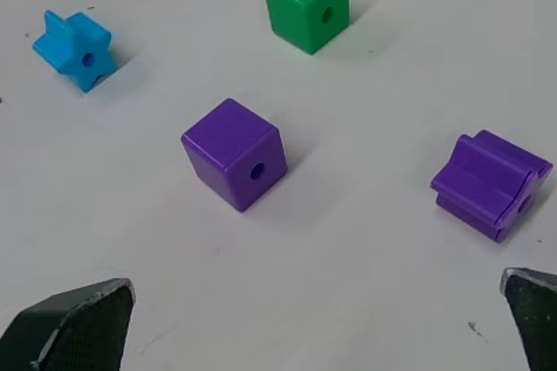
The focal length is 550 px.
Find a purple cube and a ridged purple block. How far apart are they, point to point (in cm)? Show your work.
Purple cube: pixel (233, 152), depth ≈ 20.2 cm
Ridged purple block: pixel (492, 182), depth ≈ 18.5 cm
Gap across the image ≈ 9.0 cm
Depth gap = 20.2 − 18.5 = 1.7 cm
Distance = √(gap across the image² + depth gap²) = √(9.0² + 1.7²) = 9.2 cm
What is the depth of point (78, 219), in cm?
22.8
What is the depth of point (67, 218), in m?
0.230
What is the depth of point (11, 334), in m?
0.071
